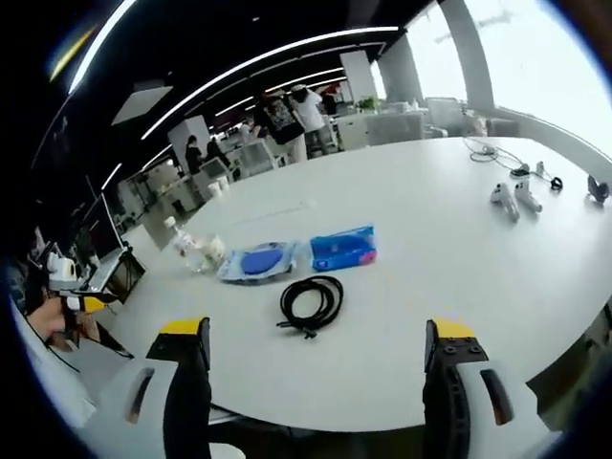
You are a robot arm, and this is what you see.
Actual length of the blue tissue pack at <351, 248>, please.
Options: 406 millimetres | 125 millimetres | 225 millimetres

125 millimetres

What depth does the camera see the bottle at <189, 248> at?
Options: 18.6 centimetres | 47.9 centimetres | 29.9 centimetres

47.9 centimetres

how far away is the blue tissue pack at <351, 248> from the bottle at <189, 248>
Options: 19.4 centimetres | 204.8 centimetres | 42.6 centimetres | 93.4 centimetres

42.6 centimetres

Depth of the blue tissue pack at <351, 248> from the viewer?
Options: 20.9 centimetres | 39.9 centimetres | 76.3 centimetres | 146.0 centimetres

39.9 centimetres

